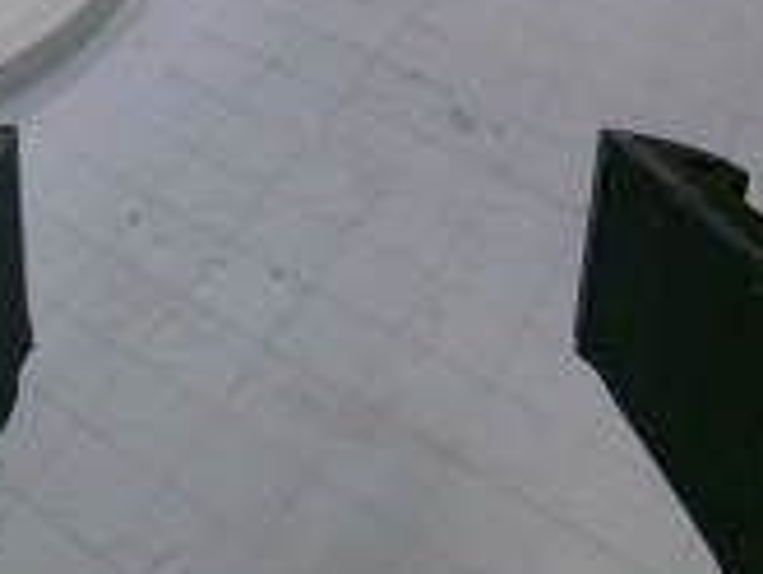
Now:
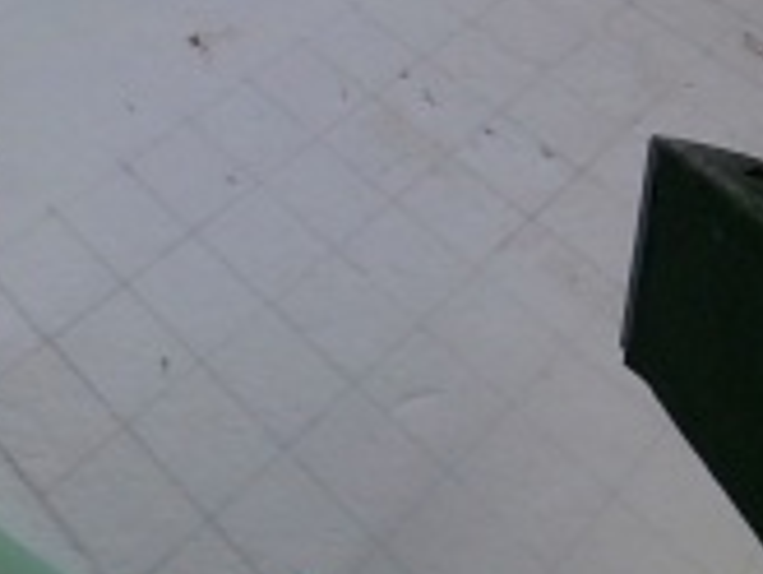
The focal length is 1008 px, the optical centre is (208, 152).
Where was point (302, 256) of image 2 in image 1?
[48, 436]
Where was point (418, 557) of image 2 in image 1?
out of view
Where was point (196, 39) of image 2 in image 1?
out of view
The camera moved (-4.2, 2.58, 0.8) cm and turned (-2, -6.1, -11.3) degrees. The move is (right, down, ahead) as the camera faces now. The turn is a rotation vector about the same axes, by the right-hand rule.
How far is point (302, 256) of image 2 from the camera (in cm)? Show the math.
Same point in image 1: (48, 436)
Lens distortion: small
Corrected for the turn = (48, 436) rotated by (2, 6.1, 11.3) degrees = (109, 369)
Parallax in x = 109 - 302 = -193 px
Pixels from centre = 109 - 208 = -99 px
Depth = (focal length * move right - pixels from centre * move ahead) / parallax = (1008 * (-4.2) - (-99) * 0.8) / (-193) = (-4233.6 - (-79.2)) / (-193) = -4154.4 / (-193) = 21.5 cm
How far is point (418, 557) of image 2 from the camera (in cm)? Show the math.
Same point in image 1: out of view, so can't triangulate
Depth by eye: about 17.6 cm
